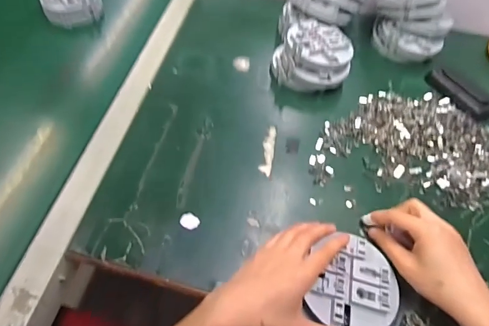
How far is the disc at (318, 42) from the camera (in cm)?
55.8
